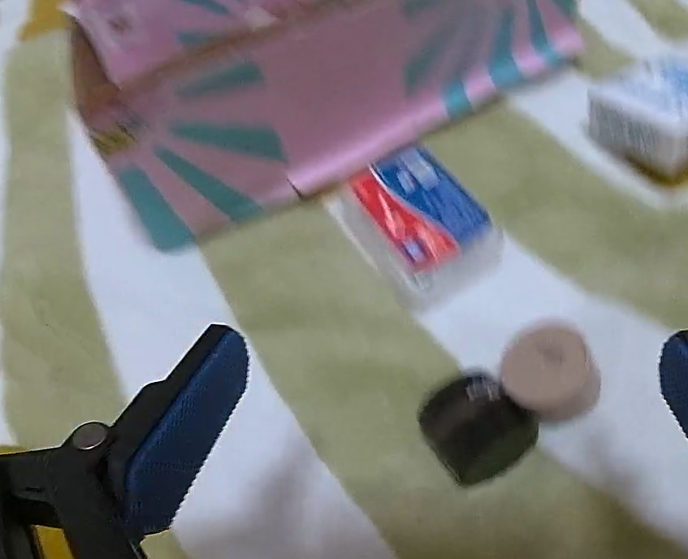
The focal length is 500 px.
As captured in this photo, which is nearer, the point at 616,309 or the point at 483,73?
the point at 616,309

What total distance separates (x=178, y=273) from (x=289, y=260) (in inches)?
2.46

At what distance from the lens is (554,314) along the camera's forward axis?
0.21 m

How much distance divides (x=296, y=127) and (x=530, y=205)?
0.423ft

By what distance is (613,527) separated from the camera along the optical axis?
143 millimetres

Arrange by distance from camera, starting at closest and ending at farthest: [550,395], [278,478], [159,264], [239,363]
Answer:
[239,363]
[550,395]
[278,478]
[159,264]

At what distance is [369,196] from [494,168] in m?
0.08

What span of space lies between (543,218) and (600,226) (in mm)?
31

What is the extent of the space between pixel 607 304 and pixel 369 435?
4.62 inches

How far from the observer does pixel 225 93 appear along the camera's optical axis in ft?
0.68

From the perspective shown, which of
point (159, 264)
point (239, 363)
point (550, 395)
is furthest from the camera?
point (159, 264)

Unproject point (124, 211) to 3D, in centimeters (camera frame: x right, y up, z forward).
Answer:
(-13.7, 3.5, 28.6)

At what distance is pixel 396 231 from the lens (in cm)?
23.0

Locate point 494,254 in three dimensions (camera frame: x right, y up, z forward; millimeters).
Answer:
(71, 11, 229)

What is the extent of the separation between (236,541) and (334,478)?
0.05 meters

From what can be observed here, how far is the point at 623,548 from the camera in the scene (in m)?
0.14

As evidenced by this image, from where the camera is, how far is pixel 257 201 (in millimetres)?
269

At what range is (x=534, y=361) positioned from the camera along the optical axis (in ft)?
0.56

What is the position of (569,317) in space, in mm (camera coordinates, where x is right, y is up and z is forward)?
(98, -19, 206)

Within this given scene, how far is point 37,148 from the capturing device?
343 mm

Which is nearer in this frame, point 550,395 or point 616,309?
point 550,395

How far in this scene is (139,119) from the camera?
19.7cm

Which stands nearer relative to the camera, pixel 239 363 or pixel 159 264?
pixel 239 363
